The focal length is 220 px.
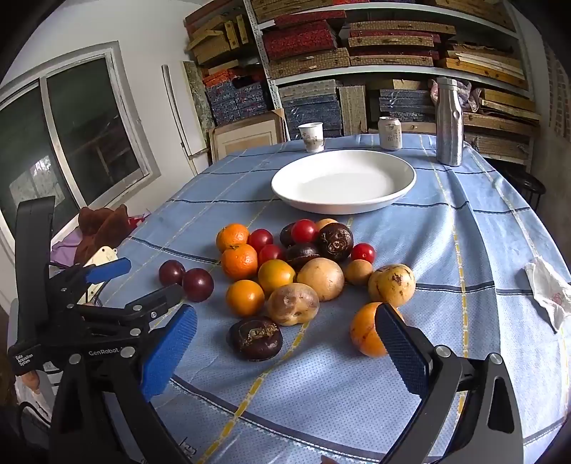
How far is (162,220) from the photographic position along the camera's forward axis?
0.46 meters

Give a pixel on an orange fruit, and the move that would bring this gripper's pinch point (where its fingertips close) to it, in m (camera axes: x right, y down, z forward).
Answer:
(366, 334), offset (0.053, 0.026, 0.006)

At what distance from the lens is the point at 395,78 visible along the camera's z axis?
0.98m

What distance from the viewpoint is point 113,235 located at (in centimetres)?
62.3

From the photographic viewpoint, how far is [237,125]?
144.4 cm

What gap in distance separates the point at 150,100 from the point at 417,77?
1.79 meters

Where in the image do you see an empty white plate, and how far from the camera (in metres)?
(343,186), 0.373 metres

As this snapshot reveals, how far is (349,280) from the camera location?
207 millimetres

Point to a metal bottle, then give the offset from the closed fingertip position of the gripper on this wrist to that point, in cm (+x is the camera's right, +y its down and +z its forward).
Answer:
(449, 121), offset (35.4, -30.2, 19.7)

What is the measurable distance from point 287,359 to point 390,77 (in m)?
1.58

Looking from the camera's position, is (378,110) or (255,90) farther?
(255,90)

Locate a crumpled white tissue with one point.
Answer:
(550, 286)

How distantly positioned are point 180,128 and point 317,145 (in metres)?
1.29

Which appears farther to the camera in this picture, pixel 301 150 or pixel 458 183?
pixel 301 150

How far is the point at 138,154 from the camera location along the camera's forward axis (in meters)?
1.16

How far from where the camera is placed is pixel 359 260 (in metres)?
0.21

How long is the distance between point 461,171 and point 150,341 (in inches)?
22.00

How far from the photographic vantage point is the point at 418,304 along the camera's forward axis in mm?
172

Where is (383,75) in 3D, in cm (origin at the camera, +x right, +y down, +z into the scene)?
(62.1, -108.3, 101.1)

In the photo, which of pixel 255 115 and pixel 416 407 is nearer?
pixel 416 407

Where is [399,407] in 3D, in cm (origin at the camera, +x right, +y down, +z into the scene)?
(7.9, 11.5, 10.6)
